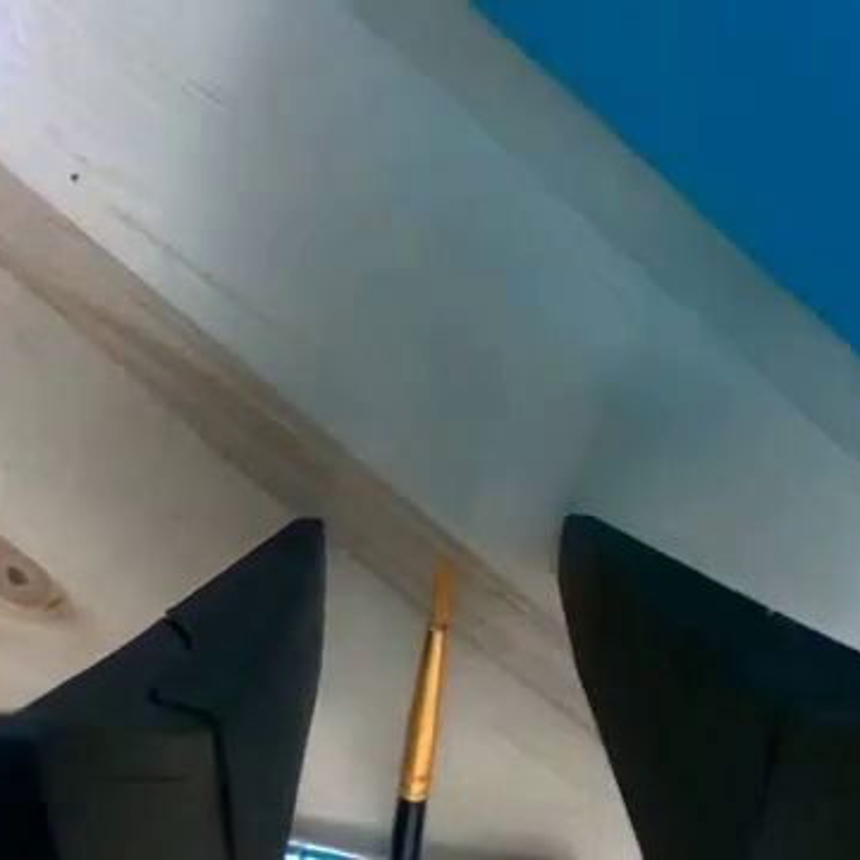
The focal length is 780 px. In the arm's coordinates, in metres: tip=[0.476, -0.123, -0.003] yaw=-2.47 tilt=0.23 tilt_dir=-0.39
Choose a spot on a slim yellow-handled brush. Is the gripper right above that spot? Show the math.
Slim yellow-handled brush: at (431, 667)
Going straight down, the gripper lands at: (462, 554)
Error right in the picture ≈ -0.004 m
Error up in the picture ≈ -0.017 m
Picture right, in the arm's axes = (cos(yaw), sin(yaw)) = (cos(-2.47), sin(-2.47)) = (-0.783, -0.622)
Picture up, in the arm's axes = (-sin(yaw), cos(yaw)) = (0.622, -0.783)
Move = error right × picture right + error up × picture up = -0.004 × (-0.783, -0.622) + (-0.017) × (0.622, -0.783) = (-0.007, 0.016) m
Target = tip + move = (0.476, -0.123) + (-0.007, 0.016) = (0.469, -0.107) m
Distance to move = √((-0.007)² + 0.016²) = 0.017 m
Lined up (within 0.02 m)? 0.017 < 0.02, so yes
